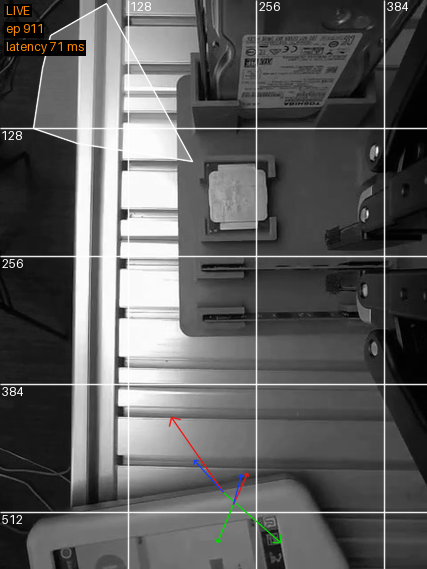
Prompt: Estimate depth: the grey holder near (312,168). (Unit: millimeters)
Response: 273mm

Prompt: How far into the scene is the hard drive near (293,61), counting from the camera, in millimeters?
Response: 199mm

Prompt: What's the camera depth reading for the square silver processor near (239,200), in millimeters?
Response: 260mm

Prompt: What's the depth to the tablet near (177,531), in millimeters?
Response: 249mm

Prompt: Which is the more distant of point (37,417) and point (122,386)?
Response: point (37,417)

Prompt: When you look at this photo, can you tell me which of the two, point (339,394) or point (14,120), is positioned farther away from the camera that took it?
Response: point (14,120)

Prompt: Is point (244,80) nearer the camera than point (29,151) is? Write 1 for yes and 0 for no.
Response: 1

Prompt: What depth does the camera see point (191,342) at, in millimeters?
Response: 281mm

